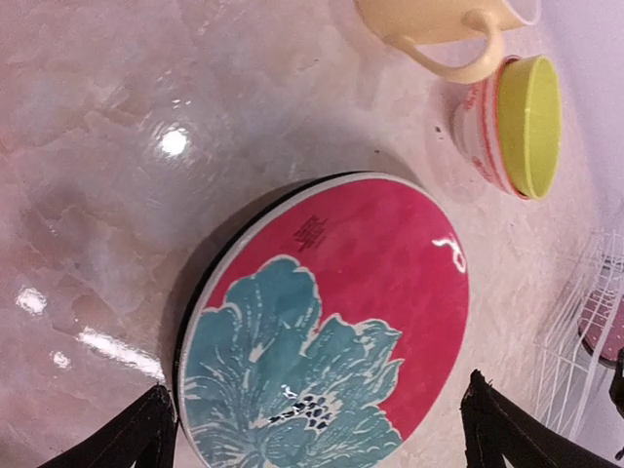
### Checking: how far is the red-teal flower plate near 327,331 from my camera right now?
19.4 centimeters

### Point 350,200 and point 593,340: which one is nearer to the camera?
point 350,200

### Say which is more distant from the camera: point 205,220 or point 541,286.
point 541,286

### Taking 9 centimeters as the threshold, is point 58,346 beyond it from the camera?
yes

